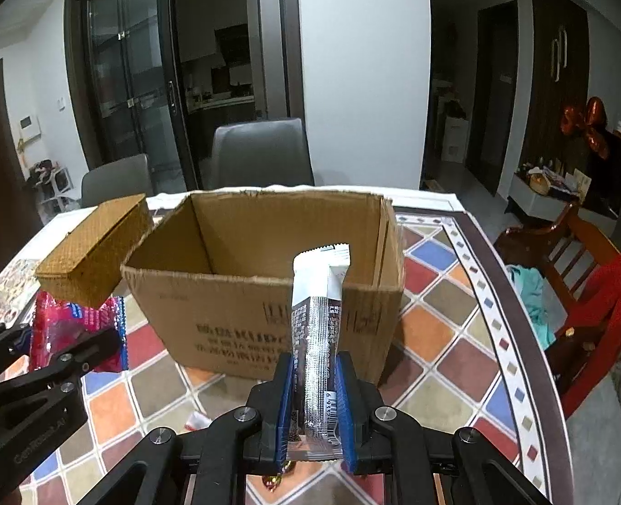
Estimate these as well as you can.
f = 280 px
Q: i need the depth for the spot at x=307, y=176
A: 104.8 cm
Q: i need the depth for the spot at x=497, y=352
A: 28.0 cm
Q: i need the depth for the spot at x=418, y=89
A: 110.8 cm
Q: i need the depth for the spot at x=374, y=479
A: 18.6 cm
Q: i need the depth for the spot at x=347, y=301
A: 17.5 cm
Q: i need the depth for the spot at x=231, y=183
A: 105.8 cm
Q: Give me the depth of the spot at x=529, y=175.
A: 163.8 cm
